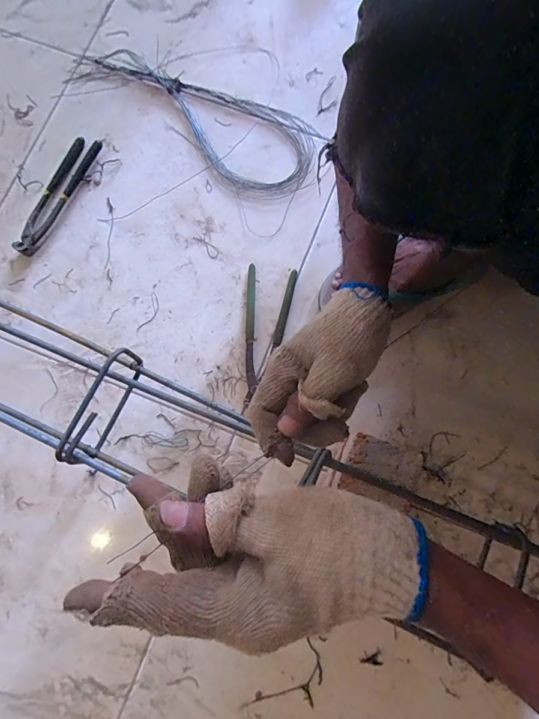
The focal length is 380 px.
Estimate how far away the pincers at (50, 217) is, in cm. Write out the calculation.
Edge pixels: (95, 140), (25, 256)
Physical size ≈ 22.1 cm
Size in pixels = √((95 − 25)² + (256 − 140)²) = 135 px
Distance = focal length × physical size / size in pixels = 380 × 22.1 / 135 = 62.2 cm
